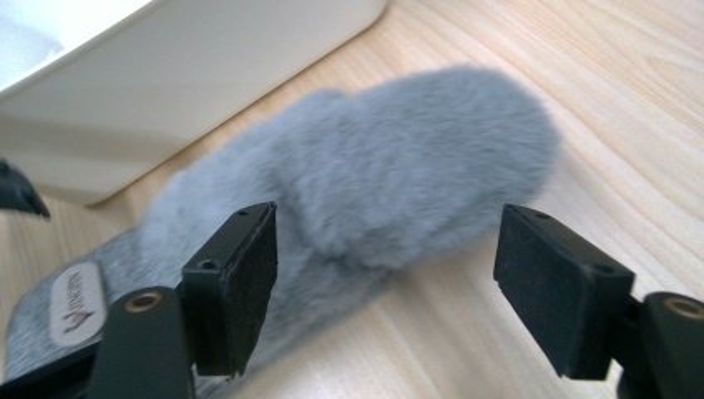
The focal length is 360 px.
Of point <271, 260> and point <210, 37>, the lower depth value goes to point <271, 260>.
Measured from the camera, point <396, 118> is 15.0 centimeters away.
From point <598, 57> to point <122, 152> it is 27.4 centimeters.
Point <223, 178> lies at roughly 15.7 centimeters from the camera.
